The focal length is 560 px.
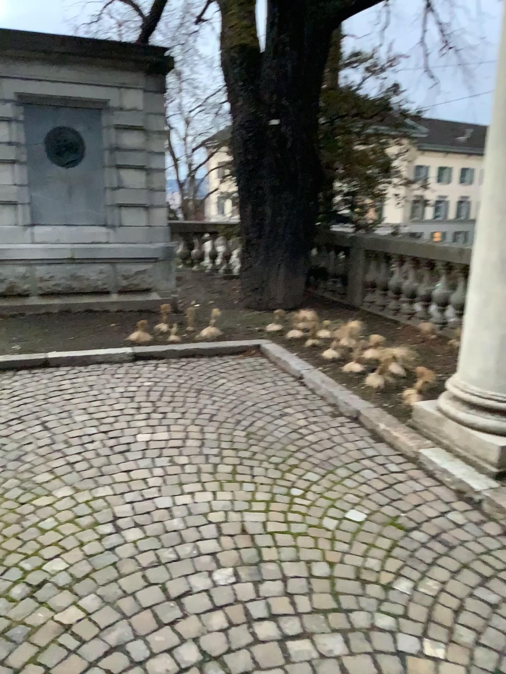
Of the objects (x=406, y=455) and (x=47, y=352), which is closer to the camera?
(x=406, y=455)

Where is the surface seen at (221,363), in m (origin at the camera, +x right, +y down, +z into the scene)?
(-0.27, 0.30, 4.94)

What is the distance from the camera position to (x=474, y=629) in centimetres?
203

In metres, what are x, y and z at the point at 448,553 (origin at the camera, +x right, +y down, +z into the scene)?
(0.86, 0.98, 2.45)

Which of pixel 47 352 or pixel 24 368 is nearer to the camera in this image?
pixel 24 368

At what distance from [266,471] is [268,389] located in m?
1.29

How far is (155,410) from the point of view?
384 cm

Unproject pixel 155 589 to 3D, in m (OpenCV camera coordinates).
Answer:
(-0.37, 0.99, 2.12)

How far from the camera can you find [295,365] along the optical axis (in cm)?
474

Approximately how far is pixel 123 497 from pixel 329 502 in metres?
1.02

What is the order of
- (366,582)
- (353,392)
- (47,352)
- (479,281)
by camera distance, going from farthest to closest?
(47,352)
(353,392)
(479,281)
(366,582)

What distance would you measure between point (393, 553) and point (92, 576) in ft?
4.14

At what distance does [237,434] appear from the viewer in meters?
3.54

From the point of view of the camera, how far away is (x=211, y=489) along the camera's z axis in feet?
9.38

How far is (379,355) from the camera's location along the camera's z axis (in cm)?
446

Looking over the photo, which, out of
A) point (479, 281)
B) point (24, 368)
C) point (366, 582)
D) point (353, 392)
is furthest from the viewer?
point (24, 368)

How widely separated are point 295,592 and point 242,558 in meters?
0.28

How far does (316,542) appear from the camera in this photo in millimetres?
2463

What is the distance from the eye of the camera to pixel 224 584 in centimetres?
217

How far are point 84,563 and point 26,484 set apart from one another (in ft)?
2.52

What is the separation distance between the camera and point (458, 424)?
3.24 meters

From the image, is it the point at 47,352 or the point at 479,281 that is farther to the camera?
the point at 47,352

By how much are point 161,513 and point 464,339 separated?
1951 millimetres
